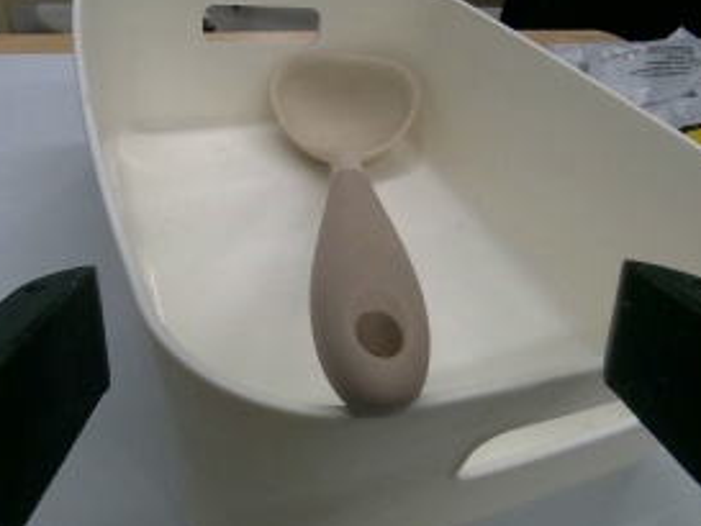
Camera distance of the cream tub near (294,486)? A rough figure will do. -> about 112 mm
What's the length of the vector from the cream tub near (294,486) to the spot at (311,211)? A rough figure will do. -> about 191 mm
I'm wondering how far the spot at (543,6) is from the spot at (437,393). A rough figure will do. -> about 1576 mm
